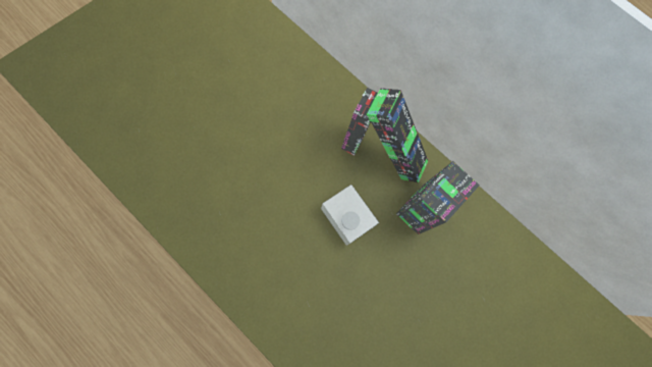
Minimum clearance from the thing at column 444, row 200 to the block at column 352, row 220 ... 5.7 centimetres
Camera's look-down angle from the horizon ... 73 deg
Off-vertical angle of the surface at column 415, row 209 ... 0 deg
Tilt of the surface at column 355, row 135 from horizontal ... 90 deg
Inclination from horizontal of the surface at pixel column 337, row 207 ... 0 deg
